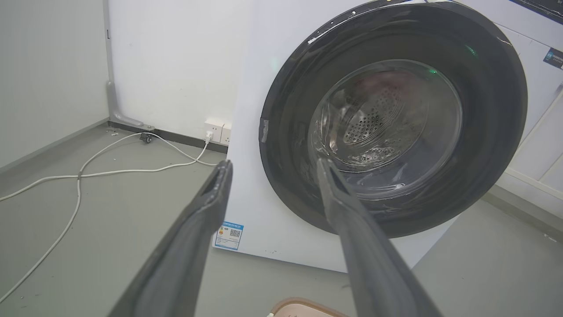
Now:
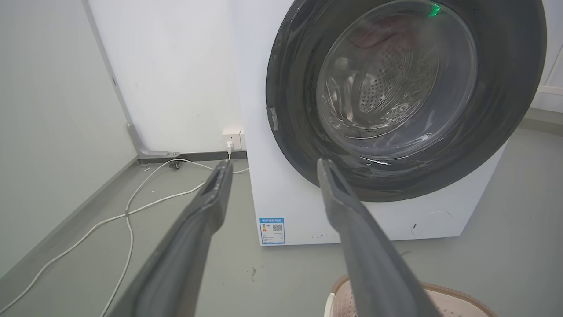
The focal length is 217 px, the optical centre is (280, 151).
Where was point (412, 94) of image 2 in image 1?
[393, 141]
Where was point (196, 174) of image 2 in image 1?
[166, 154]
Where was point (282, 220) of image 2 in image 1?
[242, 227]
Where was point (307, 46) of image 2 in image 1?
[316, 74]
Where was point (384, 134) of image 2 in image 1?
[358, 172]
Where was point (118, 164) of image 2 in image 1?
[85, 120]
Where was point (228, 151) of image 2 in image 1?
[206, 141]
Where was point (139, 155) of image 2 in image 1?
[110, 117]
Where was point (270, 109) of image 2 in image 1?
[264, 121]
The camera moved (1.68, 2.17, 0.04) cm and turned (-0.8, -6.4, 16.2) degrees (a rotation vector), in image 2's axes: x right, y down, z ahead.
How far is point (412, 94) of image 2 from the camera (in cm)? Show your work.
In image 1: (393, 141)
Lens distortion: small
Without the rotation = (393, 141) rotated by (0.8, 6.4, -16.2) degrees = (417, 100)
Shift in y = 100 - 94 = 6 px, too small to triangulate
Estimated depth: about 47.6 cm
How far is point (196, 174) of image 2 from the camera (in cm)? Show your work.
In image 1: (166, 154)
Lens distortion: small
Without the rotation = (166, 154) rotated by (0.8, 6.4, -16.2) degrees = (200, 178)
Shift in x = 200 - 196 = 4 px, too small to triangulate
Estimated depth: about 114.0 cm
